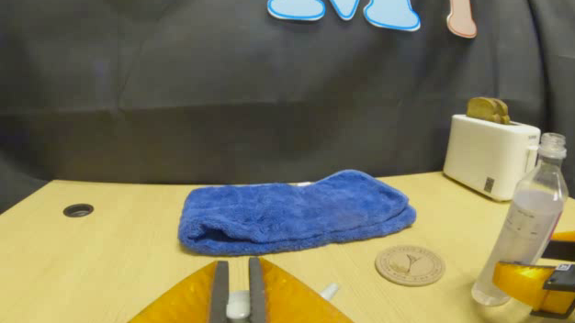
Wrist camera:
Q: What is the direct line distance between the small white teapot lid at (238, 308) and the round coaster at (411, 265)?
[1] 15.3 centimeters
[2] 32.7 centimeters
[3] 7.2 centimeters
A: 2
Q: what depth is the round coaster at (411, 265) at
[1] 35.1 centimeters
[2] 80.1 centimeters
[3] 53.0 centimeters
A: 1
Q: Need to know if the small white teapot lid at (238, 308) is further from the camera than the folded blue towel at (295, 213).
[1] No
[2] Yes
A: 1
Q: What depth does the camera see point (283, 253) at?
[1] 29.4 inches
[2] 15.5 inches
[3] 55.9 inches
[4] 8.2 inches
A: 2
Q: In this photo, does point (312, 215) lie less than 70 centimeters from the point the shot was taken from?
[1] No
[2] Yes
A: 2
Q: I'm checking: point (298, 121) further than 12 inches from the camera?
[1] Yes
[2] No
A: 1
